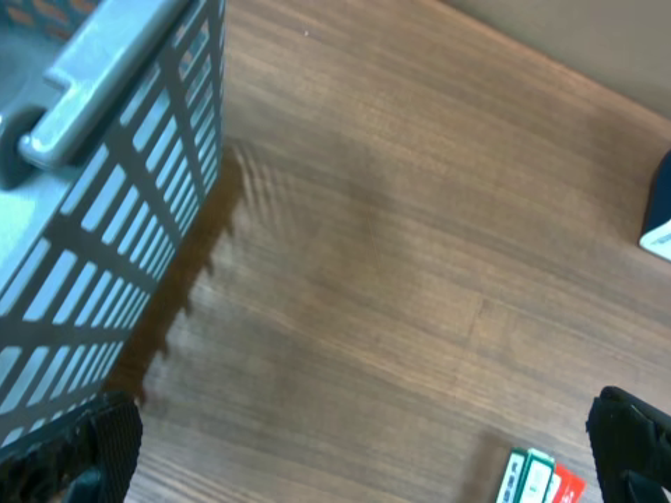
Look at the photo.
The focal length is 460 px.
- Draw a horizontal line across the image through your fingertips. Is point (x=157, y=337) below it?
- No.
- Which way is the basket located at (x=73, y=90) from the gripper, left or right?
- The basket located at (x=73, y=90)? left.
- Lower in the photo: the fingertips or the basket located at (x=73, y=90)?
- In the photo, the fingertips appear lower than the basket located at (x=73, y=90).
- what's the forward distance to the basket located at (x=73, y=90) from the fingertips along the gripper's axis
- The basket located at (x=73, y=90): 4.3 cm.
